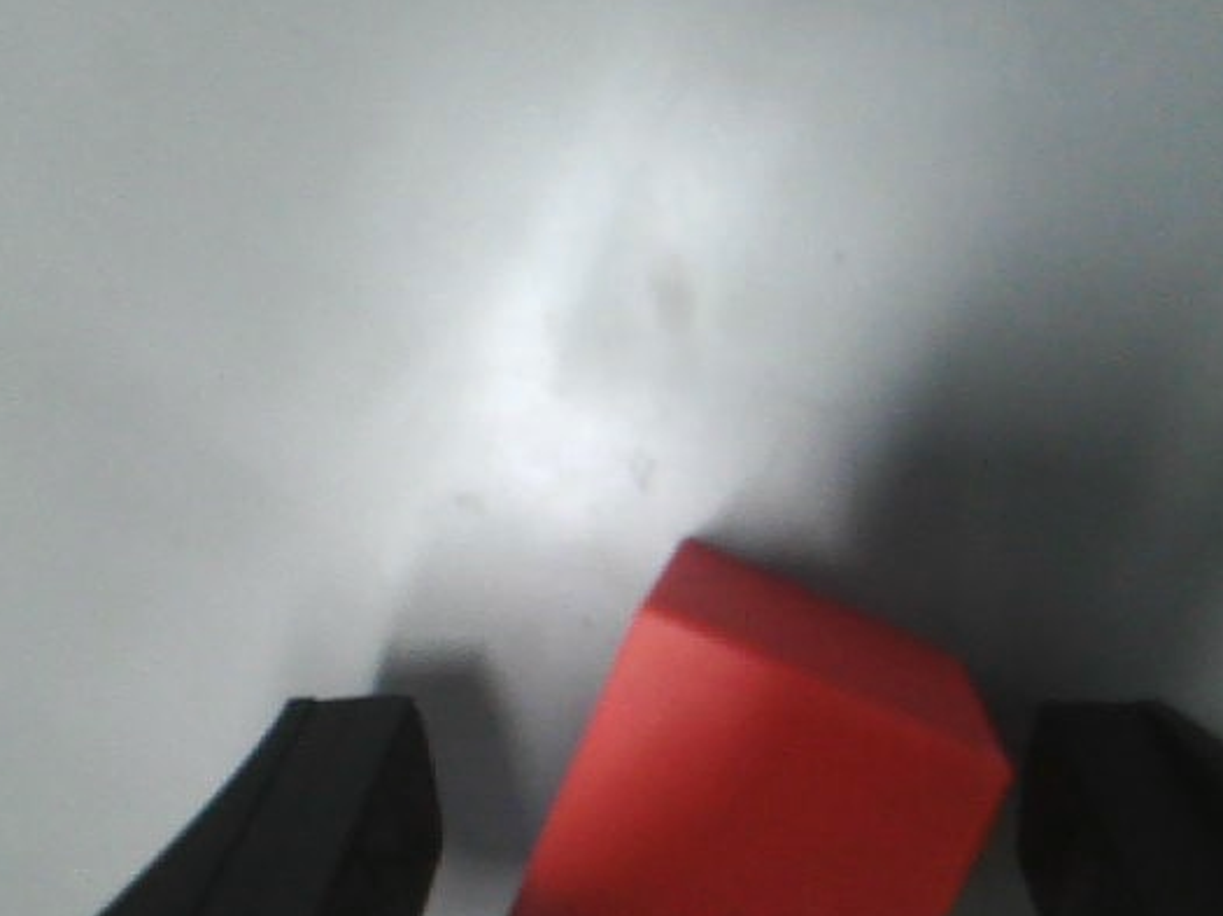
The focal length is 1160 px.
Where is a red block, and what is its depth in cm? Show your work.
Location: (783, 793)
Edges: (583, 741), (949, 904)
Size in pixels = √((949 - 583)² + (904 - 741)²) = 401 px
Actual size ≈ 3.5 cm
Depth = focal length × actual size / size in pixels = 1160 × 3.5 / 401 = 10.1 cm
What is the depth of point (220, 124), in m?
0.143
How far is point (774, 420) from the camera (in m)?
0.137
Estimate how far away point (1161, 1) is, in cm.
12.5
